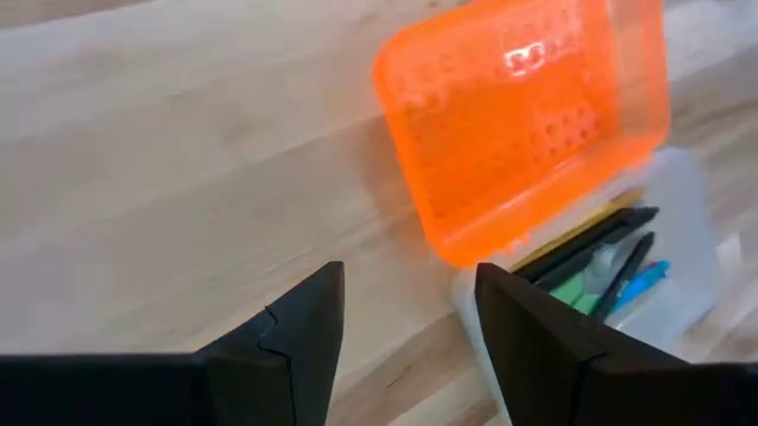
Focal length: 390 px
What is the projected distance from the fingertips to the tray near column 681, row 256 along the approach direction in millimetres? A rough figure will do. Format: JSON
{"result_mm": 214}
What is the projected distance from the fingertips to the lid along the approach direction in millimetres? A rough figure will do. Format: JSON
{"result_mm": 174}
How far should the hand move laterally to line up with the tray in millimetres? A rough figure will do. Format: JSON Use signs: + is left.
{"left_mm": -260}
